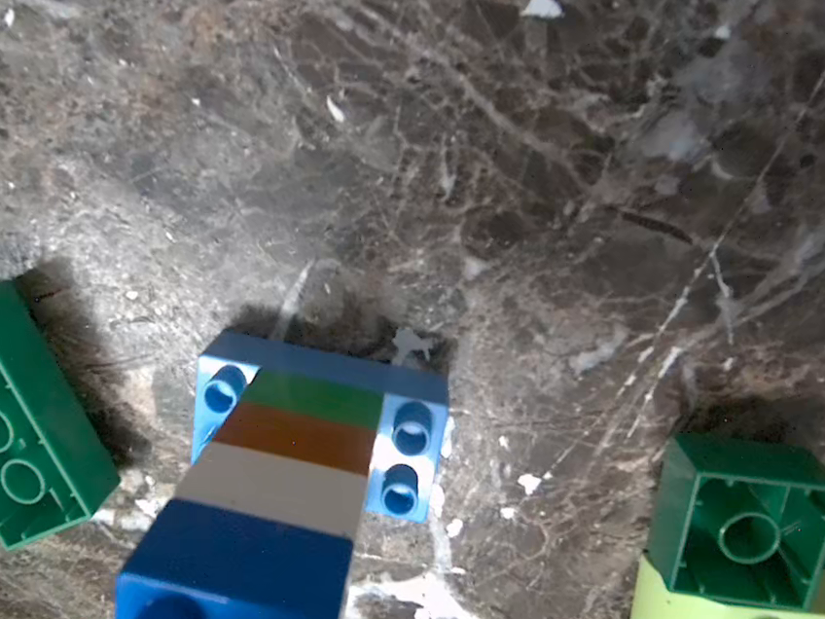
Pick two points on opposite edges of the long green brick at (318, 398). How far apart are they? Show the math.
Actual size ≈ 3.0 cm
Opposite edges: (252, 382), (380, 413)
Size in the image = √((380 - 252)² + (413 - 382)²) = 132 px
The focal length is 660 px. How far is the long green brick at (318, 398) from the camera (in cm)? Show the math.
Depth = focal length × actual size / size in the image = 660 × 3.0 / 132 = 15.0 cm
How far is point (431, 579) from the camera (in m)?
0.20
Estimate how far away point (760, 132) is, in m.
0.15
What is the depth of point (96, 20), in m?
0.16
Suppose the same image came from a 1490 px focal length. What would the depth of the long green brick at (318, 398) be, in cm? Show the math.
Depth = focal length × actual size / size in the image = 1490 × 3.0 / 132 = 33.9 cm
